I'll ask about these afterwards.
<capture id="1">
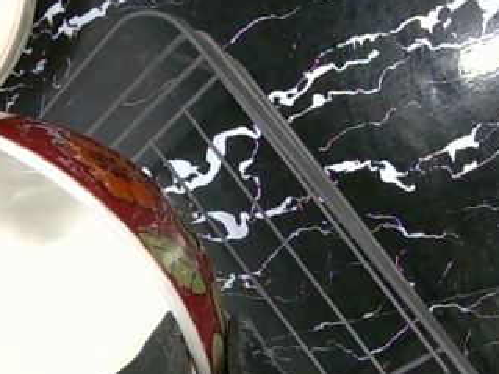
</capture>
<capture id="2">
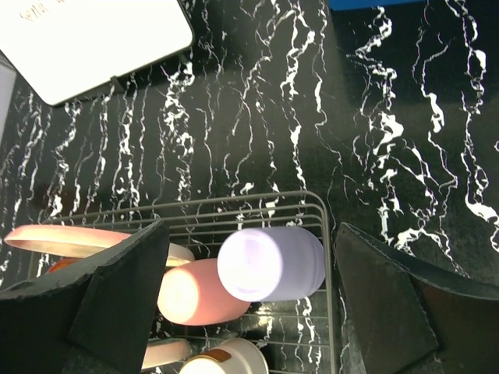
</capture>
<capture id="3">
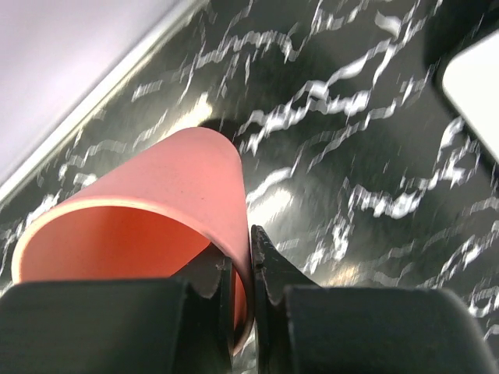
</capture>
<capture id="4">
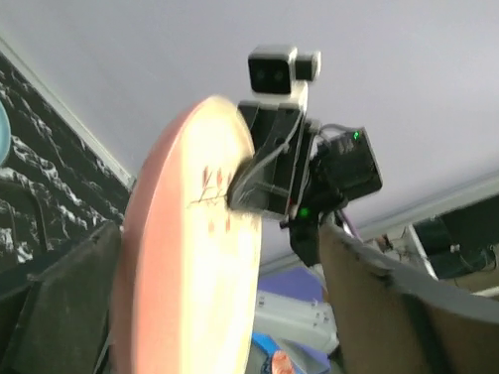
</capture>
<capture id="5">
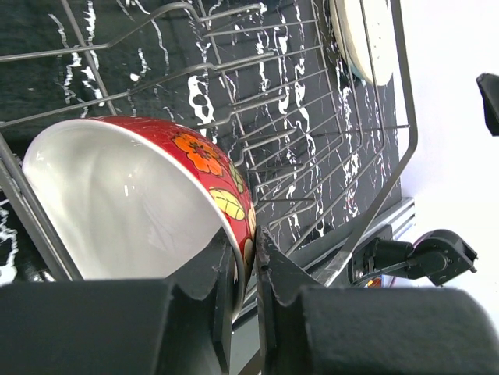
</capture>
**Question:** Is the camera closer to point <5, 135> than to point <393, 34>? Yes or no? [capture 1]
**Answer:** Yes.

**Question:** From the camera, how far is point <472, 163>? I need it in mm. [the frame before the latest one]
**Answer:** 776 millimetres.

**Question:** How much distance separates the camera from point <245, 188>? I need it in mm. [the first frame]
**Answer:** 374 millimetres.

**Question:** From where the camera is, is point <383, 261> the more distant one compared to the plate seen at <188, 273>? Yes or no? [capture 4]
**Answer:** No.

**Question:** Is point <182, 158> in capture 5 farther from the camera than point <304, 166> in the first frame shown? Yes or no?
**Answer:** No.

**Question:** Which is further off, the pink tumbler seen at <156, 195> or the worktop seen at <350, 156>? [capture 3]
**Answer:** The worktop.

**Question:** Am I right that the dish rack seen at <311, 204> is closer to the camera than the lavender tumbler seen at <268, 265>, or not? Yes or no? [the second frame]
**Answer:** No.

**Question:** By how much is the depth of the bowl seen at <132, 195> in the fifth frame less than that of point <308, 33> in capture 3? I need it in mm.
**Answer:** 79 millimetres.

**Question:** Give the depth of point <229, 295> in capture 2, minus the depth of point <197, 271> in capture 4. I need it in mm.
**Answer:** 115 millimetres.

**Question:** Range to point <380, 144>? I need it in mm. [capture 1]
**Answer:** 340 millimetres.

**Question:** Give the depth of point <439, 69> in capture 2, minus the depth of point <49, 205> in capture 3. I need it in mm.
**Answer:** 93 millimetres.

